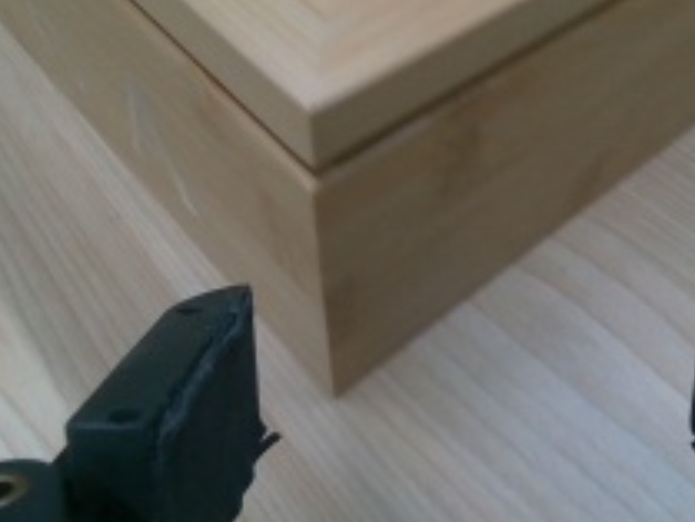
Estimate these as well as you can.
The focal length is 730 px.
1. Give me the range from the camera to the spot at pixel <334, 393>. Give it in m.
0.165 m
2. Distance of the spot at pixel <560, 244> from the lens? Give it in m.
0.189 m
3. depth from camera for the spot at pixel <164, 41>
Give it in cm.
12.6 cm
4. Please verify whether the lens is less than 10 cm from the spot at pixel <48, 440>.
no
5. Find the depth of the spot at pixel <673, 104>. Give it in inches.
7.4 in
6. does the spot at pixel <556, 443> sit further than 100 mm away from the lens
yes
